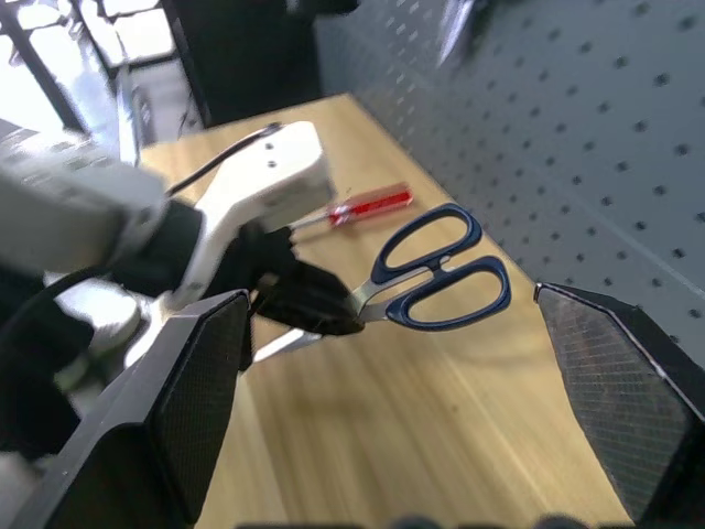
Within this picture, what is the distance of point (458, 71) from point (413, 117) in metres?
0.097

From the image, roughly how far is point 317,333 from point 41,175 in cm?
18.4

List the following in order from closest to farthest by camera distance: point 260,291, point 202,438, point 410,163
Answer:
1. point 202,438
2. point 260,291
3. point 410,163

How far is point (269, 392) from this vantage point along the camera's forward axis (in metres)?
0.303

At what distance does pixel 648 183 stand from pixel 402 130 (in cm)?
28.6

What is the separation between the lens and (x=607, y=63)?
8.98 inches

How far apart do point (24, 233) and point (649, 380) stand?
0.683ft

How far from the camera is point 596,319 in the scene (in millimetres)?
81

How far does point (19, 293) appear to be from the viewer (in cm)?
19.5

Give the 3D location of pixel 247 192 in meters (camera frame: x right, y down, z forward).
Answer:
(-0.047, -0.035, 0.207)

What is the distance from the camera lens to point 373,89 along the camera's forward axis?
1.756 ft

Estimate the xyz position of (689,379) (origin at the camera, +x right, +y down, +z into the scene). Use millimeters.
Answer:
(50, 17, 63)

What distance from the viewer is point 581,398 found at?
0.087m

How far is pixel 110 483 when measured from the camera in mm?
60

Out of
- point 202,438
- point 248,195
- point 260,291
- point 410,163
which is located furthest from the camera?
point 410,163

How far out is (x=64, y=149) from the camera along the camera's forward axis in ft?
0.618

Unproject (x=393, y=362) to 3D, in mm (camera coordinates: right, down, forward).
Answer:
(33, 67, 304)

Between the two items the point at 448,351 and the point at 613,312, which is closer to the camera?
the point at 613,312

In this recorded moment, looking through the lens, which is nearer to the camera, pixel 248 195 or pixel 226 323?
pixel 226 323

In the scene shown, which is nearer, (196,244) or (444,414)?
(196,244)

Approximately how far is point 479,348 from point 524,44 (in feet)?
0.665

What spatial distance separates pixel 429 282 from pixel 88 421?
230 millimetres

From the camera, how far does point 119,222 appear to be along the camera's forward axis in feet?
0.624
